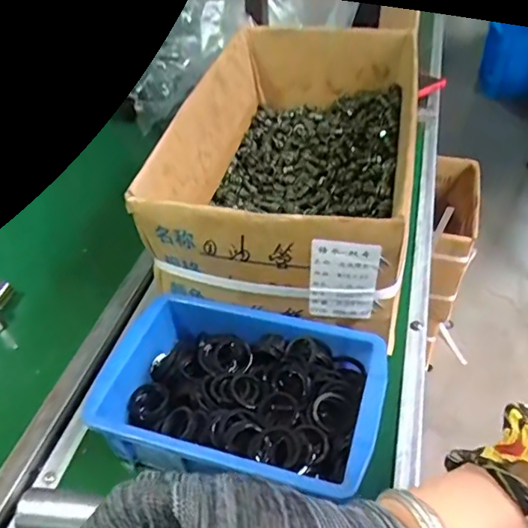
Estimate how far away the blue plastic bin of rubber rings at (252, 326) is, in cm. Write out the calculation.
Opposite edges: (100, 372), (380, 423)
True span ≈ 22.5 cm
Span in the image = √((380 - 100)² + (423 - 372)²) = 285 px
Focal length ≈ 540 px
Depth = focal length · true span / span in the image = 540 · 22.5 / 285 = 42.6 cm
